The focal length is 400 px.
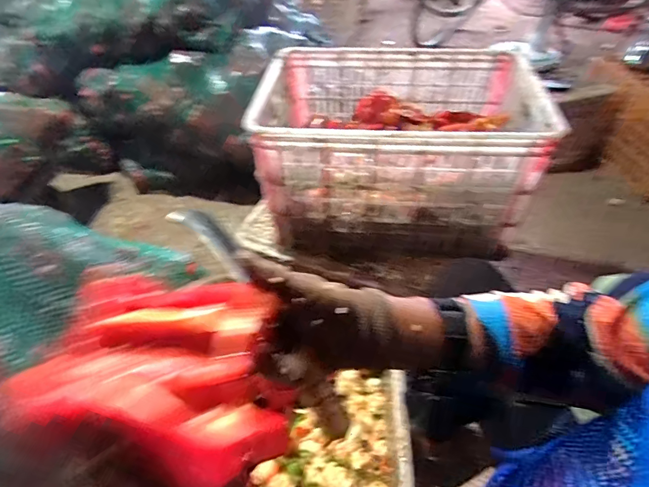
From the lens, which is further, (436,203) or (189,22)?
(189,22)

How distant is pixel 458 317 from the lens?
0.329 metres

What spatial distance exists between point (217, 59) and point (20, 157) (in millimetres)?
591

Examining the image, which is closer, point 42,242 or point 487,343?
point 487,343

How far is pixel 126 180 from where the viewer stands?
1.490m

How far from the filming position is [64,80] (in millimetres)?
1442

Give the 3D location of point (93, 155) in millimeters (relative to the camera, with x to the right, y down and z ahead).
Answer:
(-858, -328, 1493)

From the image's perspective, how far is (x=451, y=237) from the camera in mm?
793

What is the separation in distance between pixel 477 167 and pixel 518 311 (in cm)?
40.4

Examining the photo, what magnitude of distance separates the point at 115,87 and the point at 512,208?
1.140m

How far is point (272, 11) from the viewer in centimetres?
140.9

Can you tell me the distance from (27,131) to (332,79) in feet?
2.735

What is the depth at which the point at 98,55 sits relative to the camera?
4.036 feet

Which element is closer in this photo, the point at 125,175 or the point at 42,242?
the point at 42,242

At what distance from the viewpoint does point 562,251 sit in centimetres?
146.0

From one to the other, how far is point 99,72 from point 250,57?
0.459 metres

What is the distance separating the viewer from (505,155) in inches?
25.57

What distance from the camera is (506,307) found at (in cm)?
33.1

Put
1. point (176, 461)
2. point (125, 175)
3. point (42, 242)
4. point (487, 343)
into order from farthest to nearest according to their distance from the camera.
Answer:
1. point (125, 175)
2. point (42, 242)
3. point (487, 343)
4. point (176, 461)

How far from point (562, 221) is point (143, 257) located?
1.405m

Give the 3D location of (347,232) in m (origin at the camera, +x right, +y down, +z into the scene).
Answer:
(0.047, -0.022, 0.806)

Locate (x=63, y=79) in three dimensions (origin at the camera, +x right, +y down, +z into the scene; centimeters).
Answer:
(-93.5, -58.8, 143.9)

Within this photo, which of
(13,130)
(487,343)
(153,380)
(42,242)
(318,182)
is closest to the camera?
(153,380)
